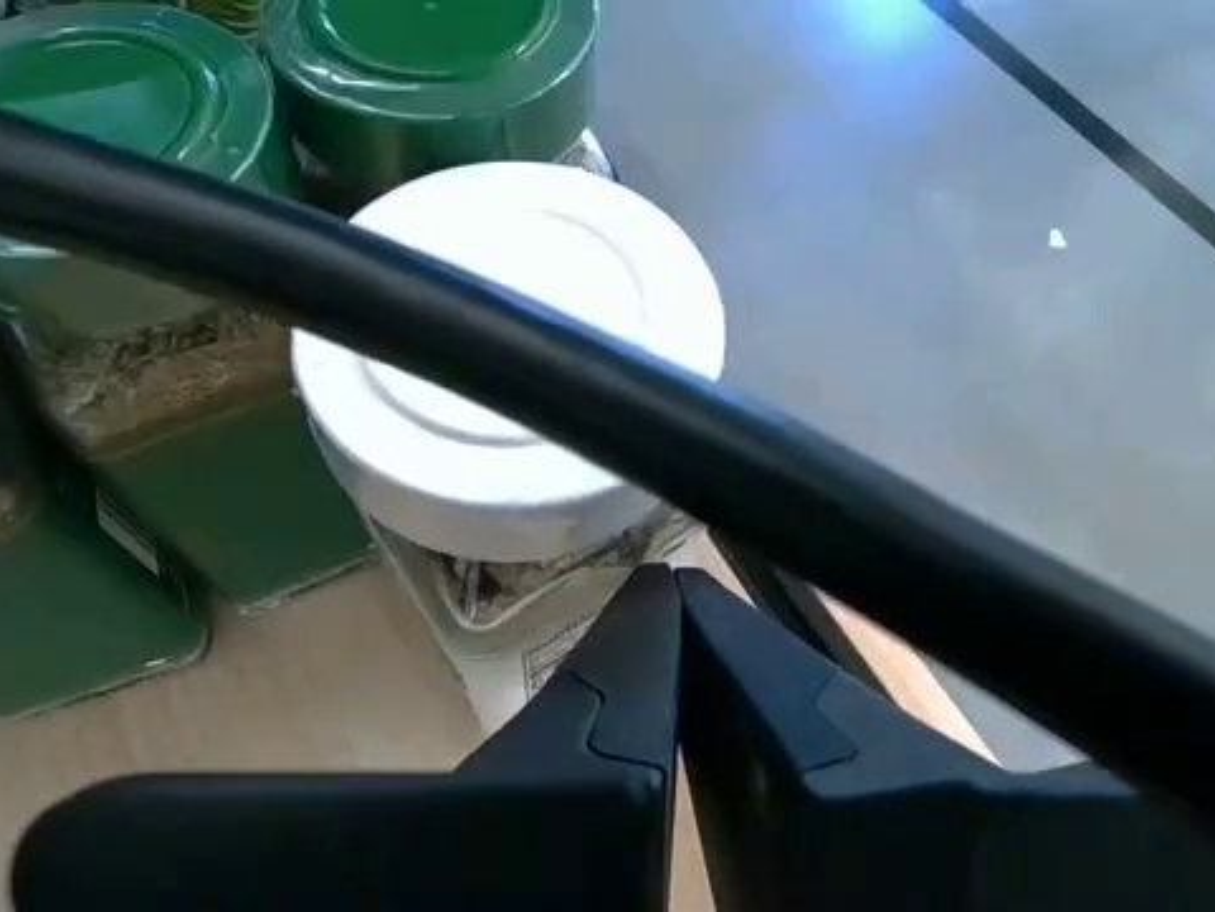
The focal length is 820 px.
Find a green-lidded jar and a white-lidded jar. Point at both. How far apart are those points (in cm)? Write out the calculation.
Green-lidded jar: at (434, 84), depth: about 10.0 cm
White-lidded jar: at (517, 518), depth: about 7.5 cm
Gap across the image: about 5.3 cm
Depth gap = 10.0 - 7.5 = 2.5 cm
Total distance = sqrt(gap across the image^2 + depth gap^2) = sqrt(5.3^2 + 2.5^2) = 5.9 cm
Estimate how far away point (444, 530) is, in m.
0.08
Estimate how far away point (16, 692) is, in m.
0.15
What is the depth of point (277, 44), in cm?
10.2
